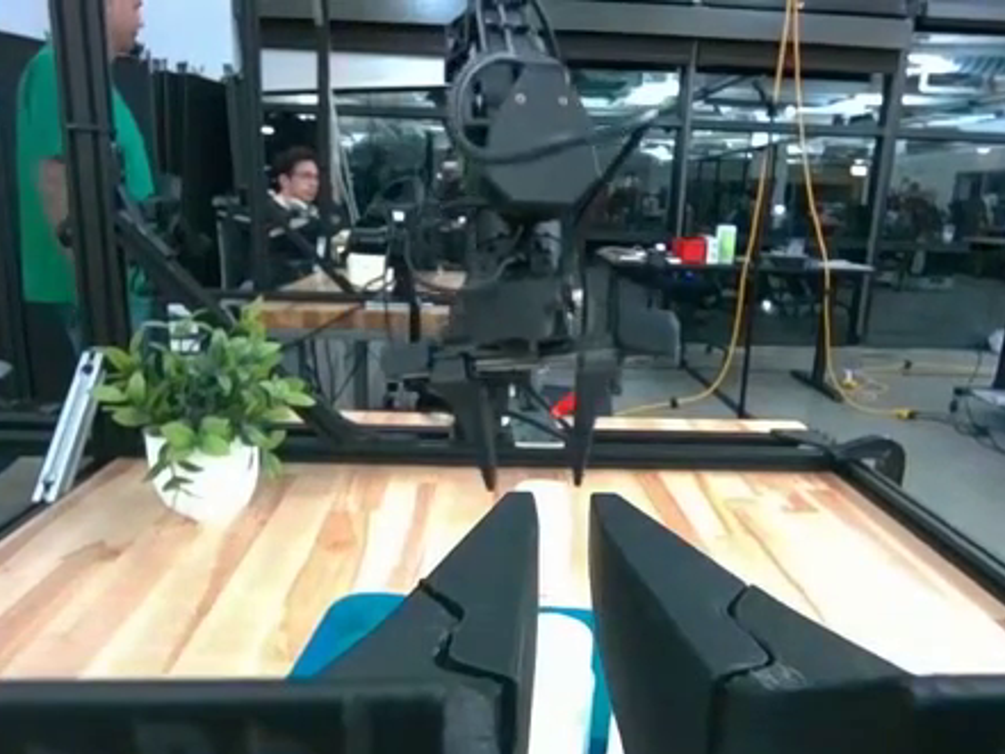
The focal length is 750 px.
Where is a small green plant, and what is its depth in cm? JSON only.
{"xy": [197, 388], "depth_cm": 57.6}
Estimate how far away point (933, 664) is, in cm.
43.8
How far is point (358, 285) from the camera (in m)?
1.871
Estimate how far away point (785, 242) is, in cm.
426.7
